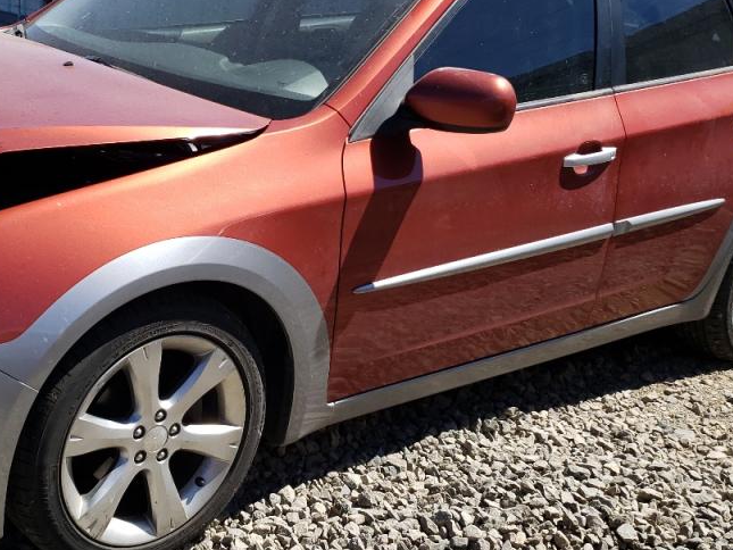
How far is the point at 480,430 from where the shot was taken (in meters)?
4.04

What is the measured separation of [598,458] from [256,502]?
4.06 ft

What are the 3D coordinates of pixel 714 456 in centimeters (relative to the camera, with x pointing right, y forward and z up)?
(118, 418, -62)

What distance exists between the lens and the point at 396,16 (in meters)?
3.40

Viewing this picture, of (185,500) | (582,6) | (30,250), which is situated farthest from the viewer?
(582,6)

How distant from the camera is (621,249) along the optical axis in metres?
4.04

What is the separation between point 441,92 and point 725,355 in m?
2.32

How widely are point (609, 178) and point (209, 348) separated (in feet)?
5.24

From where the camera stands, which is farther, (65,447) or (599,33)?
(599,33)

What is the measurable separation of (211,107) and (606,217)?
1.46 meters

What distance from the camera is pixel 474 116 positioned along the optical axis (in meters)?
3.13

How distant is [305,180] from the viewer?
3.04 metres

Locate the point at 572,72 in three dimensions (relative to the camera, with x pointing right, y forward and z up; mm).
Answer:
(651, 3835, 648)

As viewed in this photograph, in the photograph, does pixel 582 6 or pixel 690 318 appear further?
pixel 690 318

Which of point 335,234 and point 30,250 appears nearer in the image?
point 30,250

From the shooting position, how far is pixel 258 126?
9.96ft

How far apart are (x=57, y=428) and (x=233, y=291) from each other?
0.59 metres

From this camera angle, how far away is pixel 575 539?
350 centimetres

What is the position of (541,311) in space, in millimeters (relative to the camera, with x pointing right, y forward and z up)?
(558, 3864, -119)

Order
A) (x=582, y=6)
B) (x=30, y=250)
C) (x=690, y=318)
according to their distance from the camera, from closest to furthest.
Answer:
(x=30, y=250), (x=582, y=6), (x=690, y=318)

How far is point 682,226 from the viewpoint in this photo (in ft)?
14.0

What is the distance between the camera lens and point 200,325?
2.86 m

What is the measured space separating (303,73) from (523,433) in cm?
152
